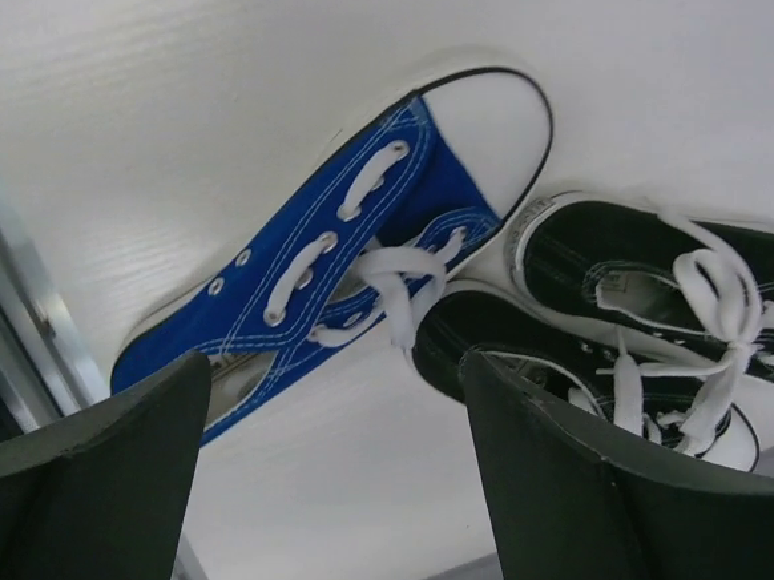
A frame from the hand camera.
If a scanner read this picture from top to bottom, which of the black canvas shoe at [589, 374] or the blue shoe at [362, 250] would get scanned last?

The black canvas shoe.

Would the blue shoe at [362, 250] have to move leftward in the image to sit directly above or below the black canvas shoe at [589, 374]?

No.

Looking at a transparency of this image from the side where it reads correctly, is the black canvas shoe at [589, 374] to the right or left?

Right.

